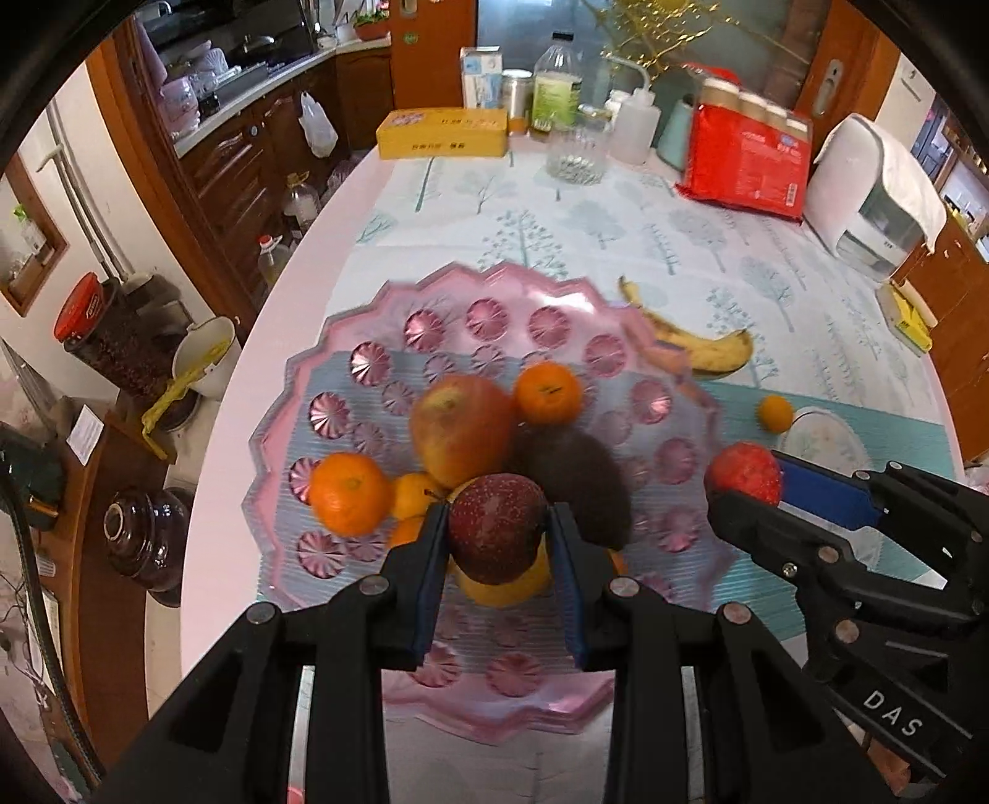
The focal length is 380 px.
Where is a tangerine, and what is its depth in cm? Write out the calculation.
Pixel: (549, 393)
Edges: (512, 394), (583, 391)
Size in pixels = sqrt((583 - 512)^2 + (394 - 391)^2) = 71 px
Physical size ≈ 4.4 cm
Distance = focal length * physical size / size in pixels = 380 * 4.4 / 71 = 23.5 cm
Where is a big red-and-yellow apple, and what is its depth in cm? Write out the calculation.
Pixel: (461, 427)
Edges: (413, 447), (514, 407)
Size in pixels = sqrt((514 - 413)^2 + (447 - 407)^2) = 109 px
Physical size ≈ 6.2 cm
Distance = focal length * physical size / size in pixels = 380 * 6.2 / 109 = 21.6 cm
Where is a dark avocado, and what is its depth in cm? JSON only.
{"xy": [572, 489], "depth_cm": 19.6}
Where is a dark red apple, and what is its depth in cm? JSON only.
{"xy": [496, 527], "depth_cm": 10.2}
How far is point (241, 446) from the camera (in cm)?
25.5
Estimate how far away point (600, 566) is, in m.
0.087
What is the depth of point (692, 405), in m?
0.215
